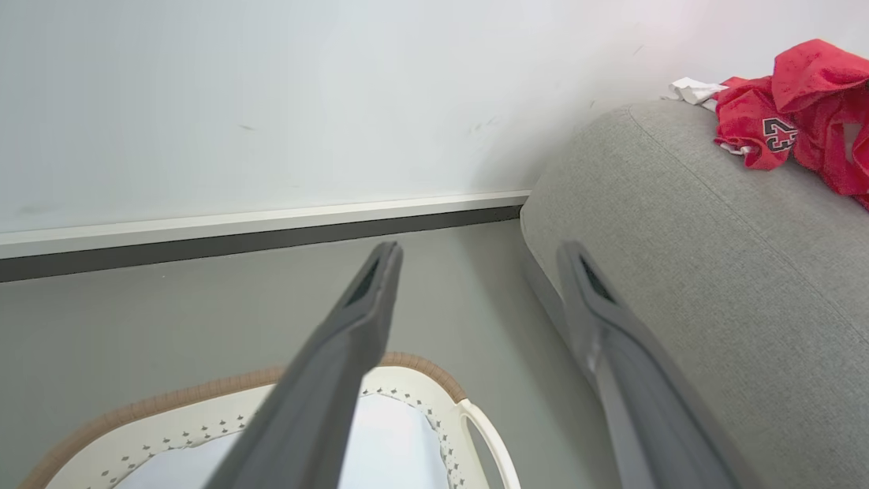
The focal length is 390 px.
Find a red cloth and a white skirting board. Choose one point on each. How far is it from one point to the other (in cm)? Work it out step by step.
Red cloth: pixel (786, 111), depth ≈ 36.4 cm
White skirting board: pixel (233, 225), depth ≈ 47.3 cm
Gap across the image ≈ 61.2 cm
Depth gap = 47.3 - 36.4 = 10.9 cm
Total distance = √(gap across the image² + depth gap²) = √(61.2² + 10.9²) = 62.2 cm
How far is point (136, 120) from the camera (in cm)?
35.0
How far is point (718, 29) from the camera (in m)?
0.62
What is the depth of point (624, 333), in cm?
7.3
